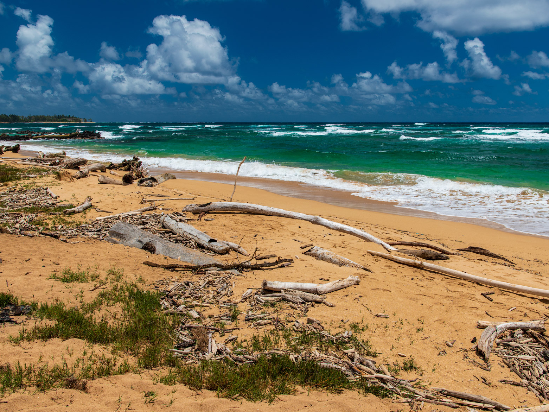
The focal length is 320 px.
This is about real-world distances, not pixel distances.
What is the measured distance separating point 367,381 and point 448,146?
3549cm

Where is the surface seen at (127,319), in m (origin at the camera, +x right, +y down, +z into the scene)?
(-1.73, 1.34, 3.88)

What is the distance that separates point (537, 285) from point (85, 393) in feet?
21.9

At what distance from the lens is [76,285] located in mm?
4703

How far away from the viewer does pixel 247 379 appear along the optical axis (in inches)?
117

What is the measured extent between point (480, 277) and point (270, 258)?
3.73m

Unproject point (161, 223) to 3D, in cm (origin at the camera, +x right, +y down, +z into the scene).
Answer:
(-248, 39, 728)

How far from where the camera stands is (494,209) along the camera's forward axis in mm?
11057

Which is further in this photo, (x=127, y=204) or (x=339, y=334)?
(x=127, y=204)

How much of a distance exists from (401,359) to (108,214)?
286 inches

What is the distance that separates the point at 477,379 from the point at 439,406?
2.43 feet

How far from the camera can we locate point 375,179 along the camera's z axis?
17.0 metres

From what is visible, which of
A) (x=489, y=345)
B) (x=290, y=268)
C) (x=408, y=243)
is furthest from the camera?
(x=408, y=243)

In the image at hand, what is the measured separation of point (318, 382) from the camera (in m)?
3.06

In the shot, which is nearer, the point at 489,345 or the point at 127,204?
the point at 489,345

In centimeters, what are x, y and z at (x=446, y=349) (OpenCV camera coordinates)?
(209, 174, 374)

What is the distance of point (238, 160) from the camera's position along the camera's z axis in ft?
75.6

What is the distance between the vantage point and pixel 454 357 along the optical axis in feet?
11.8

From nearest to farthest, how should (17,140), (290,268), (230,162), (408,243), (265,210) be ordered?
(290,268), (408,243), (265,210), (230,162), (17,140)

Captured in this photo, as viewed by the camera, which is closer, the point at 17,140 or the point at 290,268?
the point at 290,268

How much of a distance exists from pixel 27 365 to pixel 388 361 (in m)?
3.50

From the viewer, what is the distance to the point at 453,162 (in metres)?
22.1

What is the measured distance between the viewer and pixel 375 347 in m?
3.67
